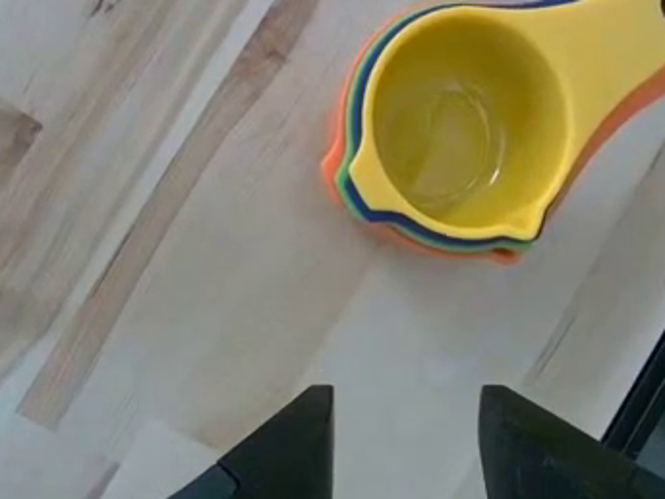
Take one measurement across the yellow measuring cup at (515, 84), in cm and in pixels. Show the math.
Actual size ≈ 6.7 cm
Opposite edges: (498, 8), (546, 213)
Size in the image = √((546 − 498)² + (213 − 8)²) = 211 px
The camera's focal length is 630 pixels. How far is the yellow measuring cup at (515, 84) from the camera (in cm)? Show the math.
Distance = focal length × actual size ÷ size in the image = 630 × 6.7 ÷ 211 = 20.0 cm
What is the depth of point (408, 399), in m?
0.270
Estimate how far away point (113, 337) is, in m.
0.239
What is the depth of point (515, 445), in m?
0.088
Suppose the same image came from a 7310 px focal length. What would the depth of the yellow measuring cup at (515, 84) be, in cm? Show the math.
Distance = focal length × actual size ÷ size in the image = 7310 × 6.7 ÷ 211 = 232.1 cm
